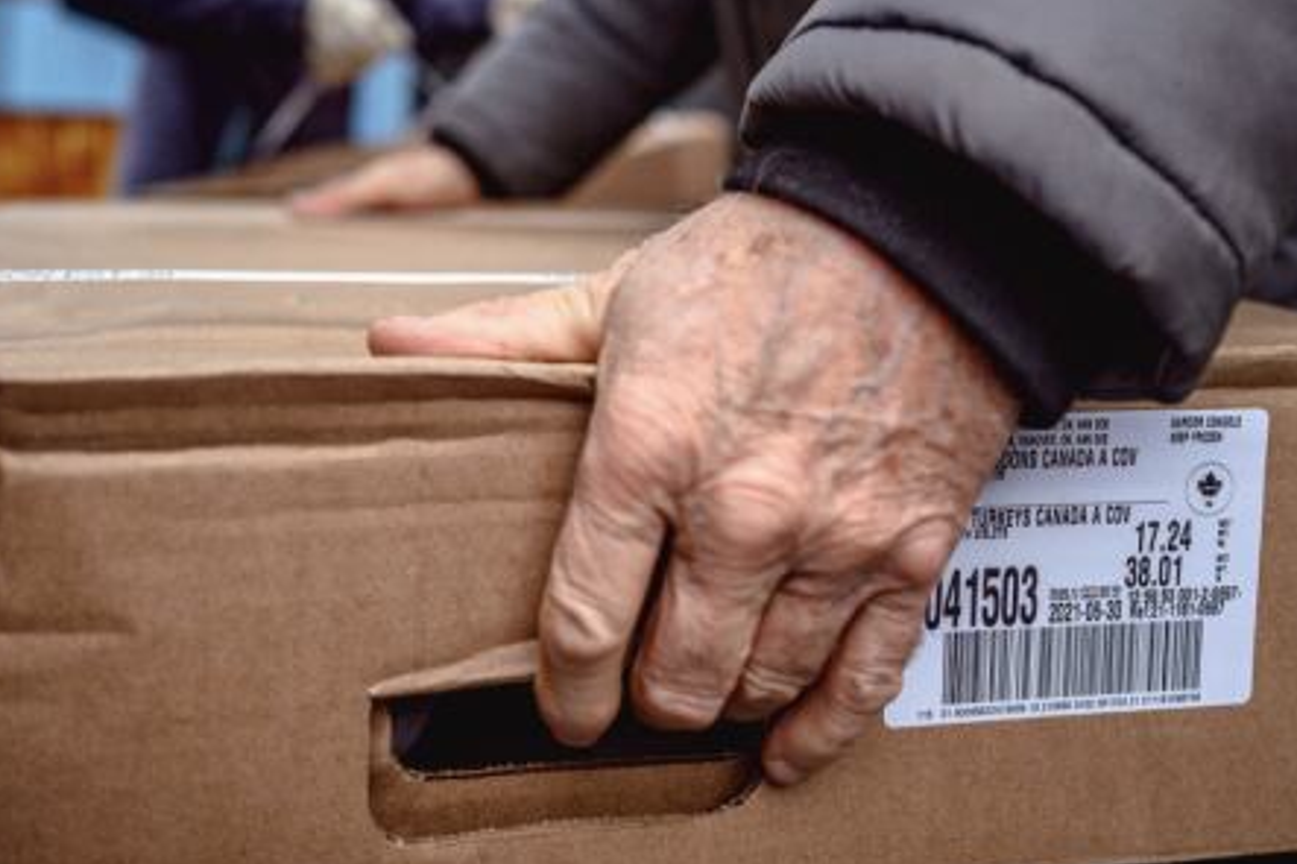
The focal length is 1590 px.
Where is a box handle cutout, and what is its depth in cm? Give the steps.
Location: (522, 765)
Edge pixels: (373, 745), (756, 774)
Size in the image = sqrt((756 - 373)^2 + (774 - 745)^2) = 384 px
Real size: about 11.9 cm
Depth = focal length * real size / size in the image = 1590 * 11.9 / 384 = 49.3 cm
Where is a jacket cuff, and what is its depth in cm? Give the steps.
Location: (955, 247)
Edge pixels: (777, 124), (1108, 355)
Size in the image = sqrt((1108 - 777)^2 + (355 - 124)^2) = 404 px
Real size: about 11.6 cm
Depth = focal length * real size / size in the image = 1590 * 11.6 / 404 = 45.7 cm
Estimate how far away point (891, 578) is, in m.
0.465
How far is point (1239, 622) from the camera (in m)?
0.508
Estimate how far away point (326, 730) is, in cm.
45.8
